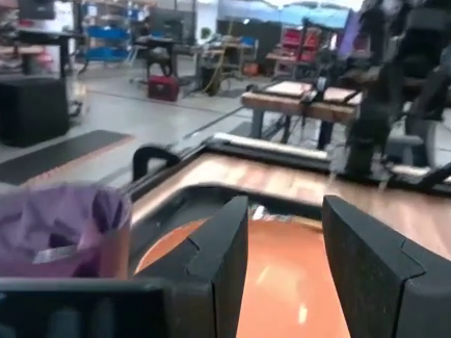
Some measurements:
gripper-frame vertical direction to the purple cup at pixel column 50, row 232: down
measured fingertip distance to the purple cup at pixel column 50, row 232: 194 mm
